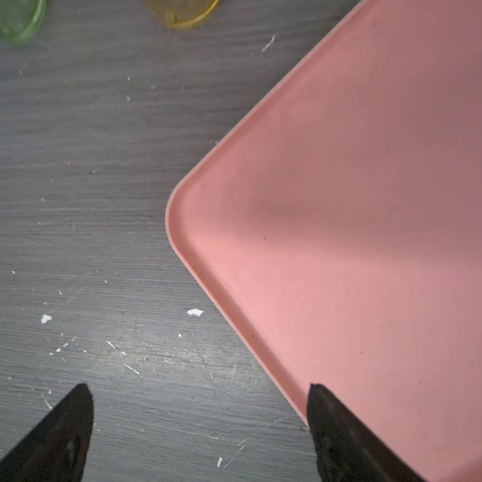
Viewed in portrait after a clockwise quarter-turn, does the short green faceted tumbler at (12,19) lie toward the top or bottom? top
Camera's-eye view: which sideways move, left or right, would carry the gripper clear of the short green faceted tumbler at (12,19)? right
